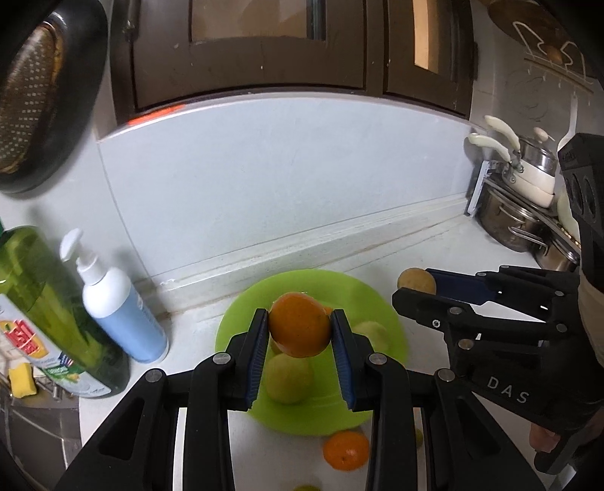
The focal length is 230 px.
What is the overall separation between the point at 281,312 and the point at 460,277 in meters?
0.116

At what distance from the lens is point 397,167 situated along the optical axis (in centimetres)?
33.7

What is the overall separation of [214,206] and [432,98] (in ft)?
1.586

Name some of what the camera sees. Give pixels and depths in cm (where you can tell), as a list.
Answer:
- rack (529,211)
- loose orange (345,449): 14.2 cm
- green plate (377,298): 29.1 cm

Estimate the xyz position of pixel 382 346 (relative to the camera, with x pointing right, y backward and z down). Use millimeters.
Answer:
(85, -214, 92)

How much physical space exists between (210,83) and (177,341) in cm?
33.2

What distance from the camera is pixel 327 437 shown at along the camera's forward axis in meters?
0.177

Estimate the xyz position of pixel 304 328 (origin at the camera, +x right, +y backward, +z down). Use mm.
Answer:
(2, -105, 33)

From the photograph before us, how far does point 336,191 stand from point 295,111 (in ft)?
0.424

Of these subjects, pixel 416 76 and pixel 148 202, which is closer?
pixel 148 202

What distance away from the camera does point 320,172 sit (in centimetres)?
28.6

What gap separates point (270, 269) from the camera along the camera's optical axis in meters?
0.328

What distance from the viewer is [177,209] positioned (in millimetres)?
232

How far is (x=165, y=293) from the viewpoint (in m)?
0.271

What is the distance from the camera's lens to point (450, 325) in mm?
89

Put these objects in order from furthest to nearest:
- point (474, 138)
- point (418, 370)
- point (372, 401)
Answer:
point (474, 138), point (418, 370), point (372, 401)

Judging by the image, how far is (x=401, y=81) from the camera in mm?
303

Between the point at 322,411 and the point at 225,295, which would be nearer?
the point at 322,411
